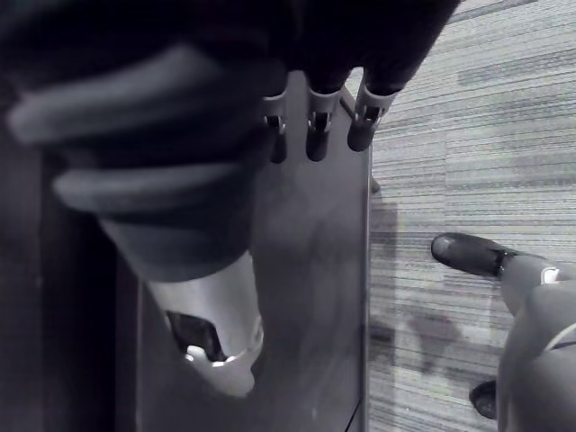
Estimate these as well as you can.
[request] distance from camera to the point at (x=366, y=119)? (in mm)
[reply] 138 mm
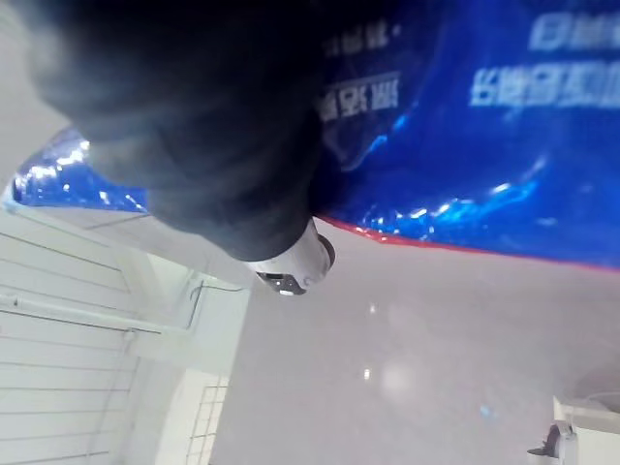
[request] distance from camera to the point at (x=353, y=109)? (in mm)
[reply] 68 mm
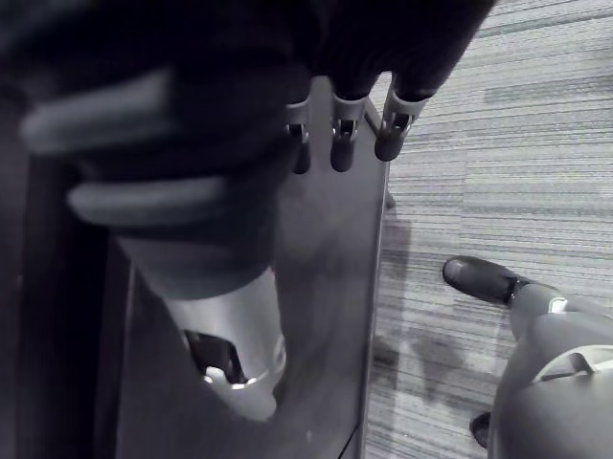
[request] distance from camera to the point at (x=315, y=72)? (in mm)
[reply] 72 mm
